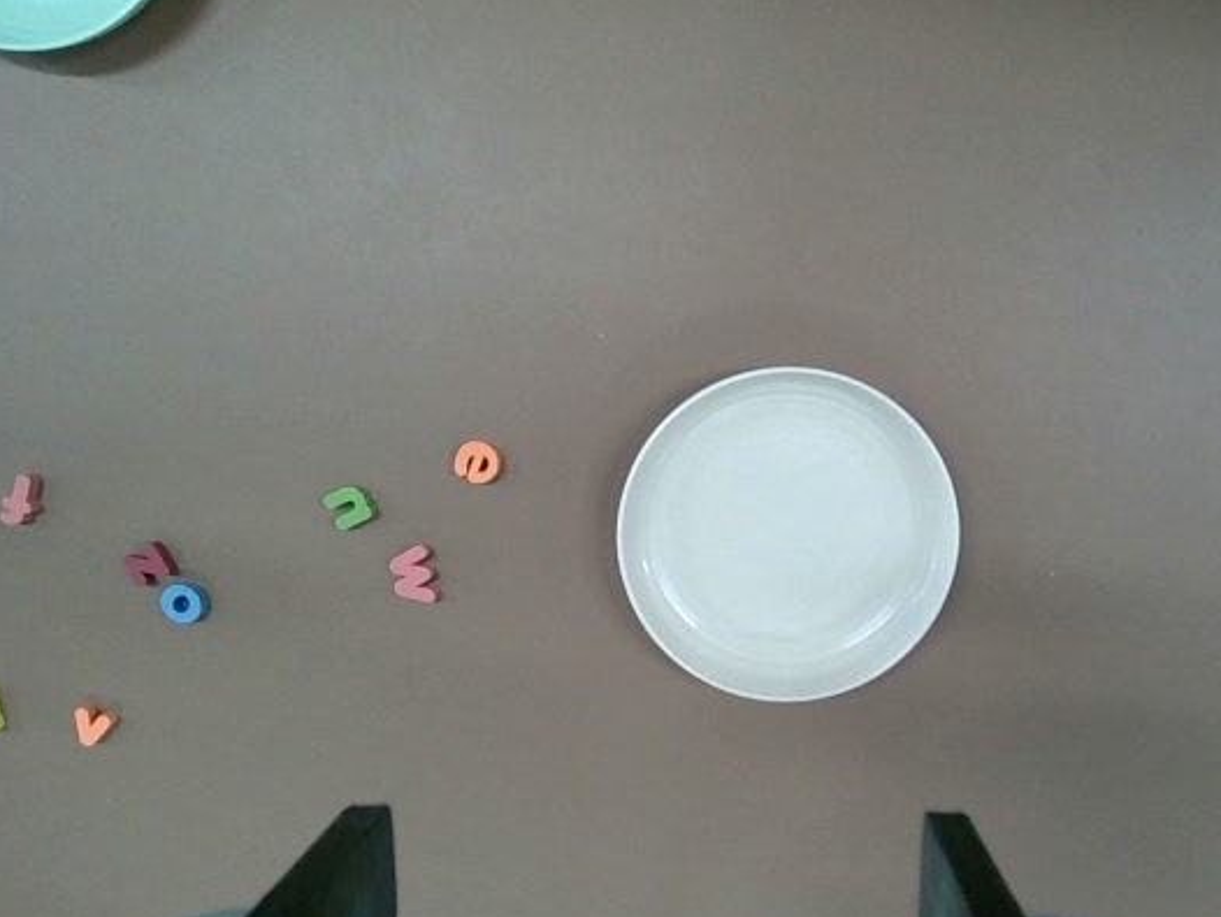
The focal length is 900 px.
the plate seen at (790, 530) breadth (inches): 7.8
